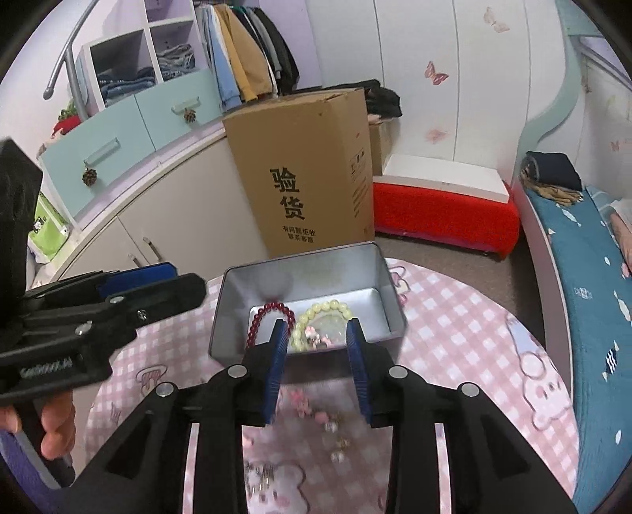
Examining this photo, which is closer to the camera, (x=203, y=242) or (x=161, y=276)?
(x=161, y=276)

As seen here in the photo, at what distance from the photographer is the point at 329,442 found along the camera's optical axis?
0.522 feet

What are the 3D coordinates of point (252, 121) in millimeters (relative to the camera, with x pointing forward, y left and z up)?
(691, 217, 474)

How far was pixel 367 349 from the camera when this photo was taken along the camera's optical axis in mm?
95

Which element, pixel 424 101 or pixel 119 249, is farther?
pixel 424 101

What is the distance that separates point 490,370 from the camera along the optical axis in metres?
0.167

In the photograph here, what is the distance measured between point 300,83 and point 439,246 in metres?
1.195

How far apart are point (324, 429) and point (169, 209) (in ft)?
2.533

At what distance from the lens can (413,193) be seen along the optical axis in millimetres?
1031

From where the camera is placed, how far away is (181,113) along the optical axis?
2.212 ft

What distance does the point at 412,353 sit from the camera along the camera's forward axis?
0.658ft

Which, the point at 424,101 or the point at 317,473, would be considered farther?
the point at 424,101

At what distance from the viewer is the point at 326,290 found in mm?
256

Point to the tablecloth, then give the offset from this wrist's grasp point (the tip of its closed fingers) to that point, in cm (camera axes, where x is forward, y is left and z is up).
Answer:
(454, 335), offset (7.3, -13.0, -3.1)

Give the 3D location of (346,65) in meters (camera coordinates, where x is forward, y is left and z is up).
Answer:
(0.977, -0.156, 1.067)

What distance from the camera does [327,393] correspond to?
0.626 feet

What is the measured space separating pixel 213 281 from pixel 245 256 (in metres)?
0.796

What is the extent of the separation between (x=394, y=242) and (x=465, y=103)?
2.925ft
